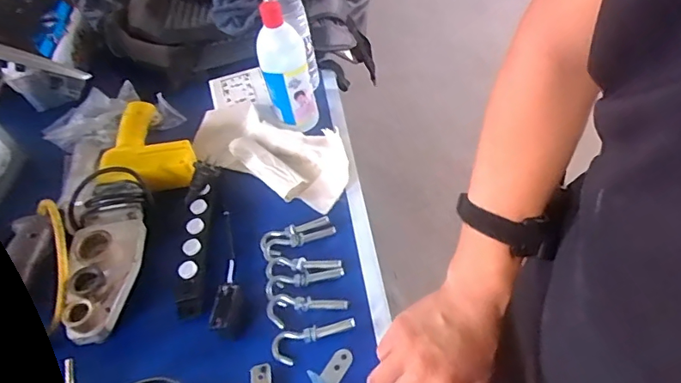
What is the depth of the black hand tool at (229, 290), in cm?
56.3
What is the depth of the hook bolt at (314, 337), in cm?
51.6
